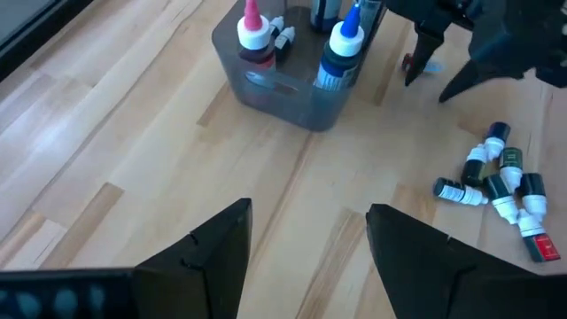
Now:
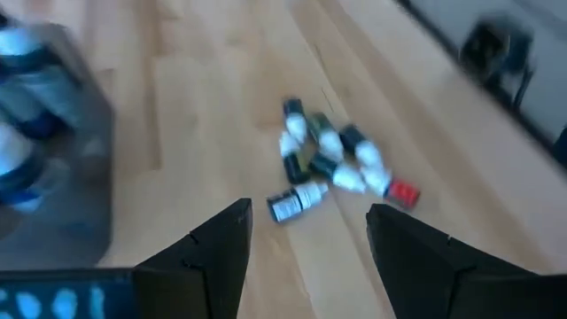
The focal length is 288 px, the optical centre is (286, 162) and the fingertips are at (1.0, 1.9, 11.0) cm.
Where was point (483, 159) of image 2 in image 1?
out of view
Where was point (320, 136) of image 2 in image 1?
[506, 166]
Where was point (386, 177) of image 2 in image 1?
[538, 230]
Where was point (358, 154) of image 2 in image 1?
[526, 199]
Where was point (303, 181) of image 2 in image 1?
[473, 185]
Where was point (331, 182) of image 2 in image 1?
[492, 200]
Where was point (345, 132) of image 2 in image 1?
[528, 176]
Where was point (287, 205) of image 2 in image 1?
[454, 191]
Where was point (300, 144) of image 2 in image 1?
[488, 161]
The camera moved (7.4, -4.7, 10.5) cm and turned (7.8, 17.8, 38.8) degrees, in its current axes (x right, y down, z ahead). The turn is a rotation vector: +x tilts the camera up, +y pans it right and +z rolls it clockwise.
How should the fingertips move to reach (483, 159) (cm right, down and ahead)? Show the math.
Match in image 1: out of view, so can't triangulate
Depth by eye ~ 26.1 cm
Right of the camera ~ 18.1 cm
Down from the camera ~ -0.3 cm
Offset = (right, down, depth) - fingertips = (18.1, -0.3, 26.1) - (1.0, 1.9, 11.0) = (17.1, -2.2, 15.1) cm
If I closed now, would that point be between the fingertips? no
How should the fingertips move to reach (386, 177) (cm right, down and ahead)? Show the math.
Match in image 1: (538, 230)
Lens distortion: too large to triangulate
Depth by eye ~ 23.5 cm
Right of the camera = (x - centre x) * depth / focal length = (386 - 286) * 23.5 / 288 = 8.2 cm
Down from the camera = (y - centre y) * depth / focal length = (177 - 162) * 23.5 / 288 = 1.2 cm
Offset = (right, down, depth) - fingertips = (8.2, 1.2, 23.5) - (1.0, 1.9, 11.0) = (7.2, -0.7, 12.5) cm
If I closed now, would that point be between the fingertips? no
